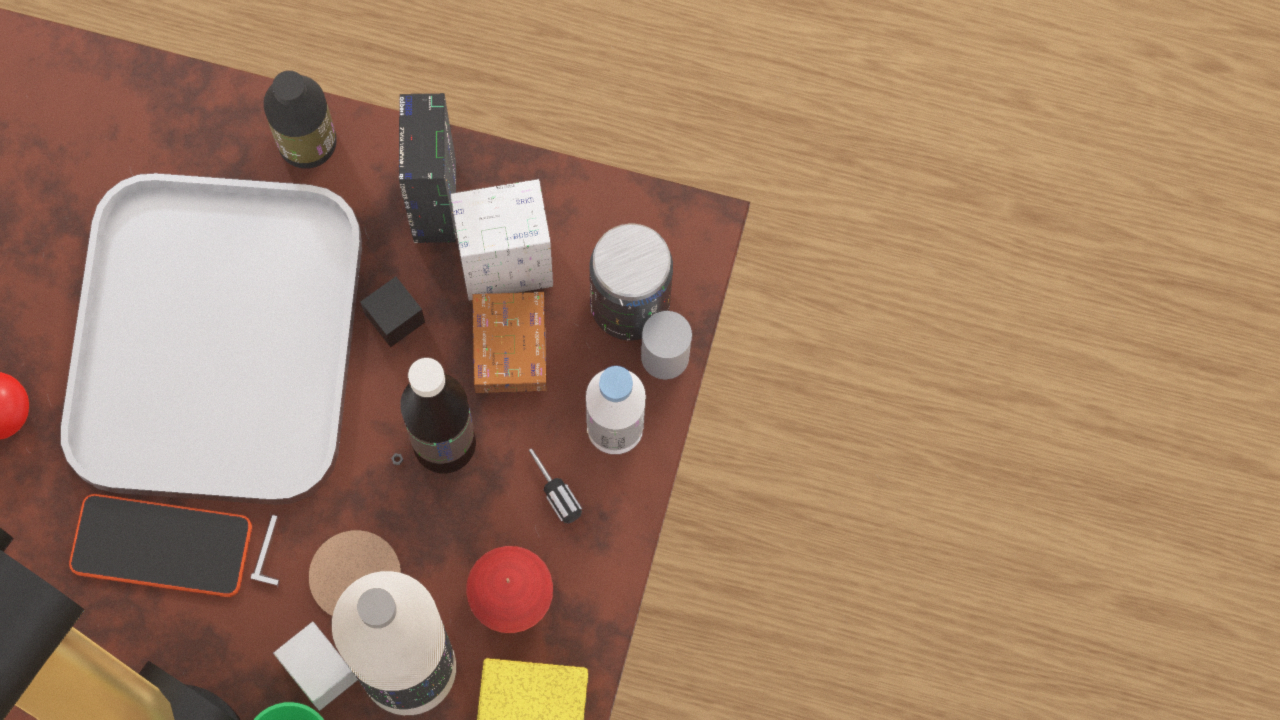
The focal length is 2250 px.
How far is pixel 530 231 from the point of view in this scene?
6.767 feet

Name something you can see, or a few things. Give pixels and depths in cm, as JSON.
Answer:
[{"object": "block", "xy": [315, 666], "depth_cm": 202.2}, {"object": "screwdriver", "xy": [559, 496], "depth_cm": 210.2}]

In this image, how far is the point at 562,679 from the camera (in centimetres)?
203.5

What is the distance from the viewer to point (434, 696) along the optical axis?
2.02 metres

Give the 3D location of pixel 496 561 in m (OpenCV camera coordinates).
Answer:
(-0.130, 0.183, 2.036)

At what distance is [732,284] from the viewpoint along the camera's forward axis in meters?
3.05

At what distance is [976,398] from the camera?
9.873 ft

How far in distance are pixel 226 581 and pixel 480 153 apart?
19.19 inches

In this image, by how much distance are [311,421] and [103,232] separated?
283mm

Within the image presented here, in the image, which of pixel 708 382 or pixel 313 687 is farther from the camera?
pixel 708 382

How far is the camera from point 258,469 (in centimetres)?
212.3

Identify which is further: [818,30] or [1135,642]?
[818,30]

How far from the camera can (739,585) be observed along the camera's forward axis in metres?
2.93

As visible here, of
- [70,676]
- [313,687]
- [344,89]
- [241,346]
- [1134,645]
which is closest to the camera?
[70,676]

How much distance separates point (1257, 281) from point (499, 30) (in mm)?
1102

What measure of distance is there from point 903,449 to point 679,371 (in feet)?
2.96

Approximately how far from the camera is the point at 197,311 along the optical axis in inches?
85.32

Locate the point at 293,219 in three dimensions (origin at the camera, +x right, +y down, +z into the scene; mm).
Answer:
(-339, -137, 2196)
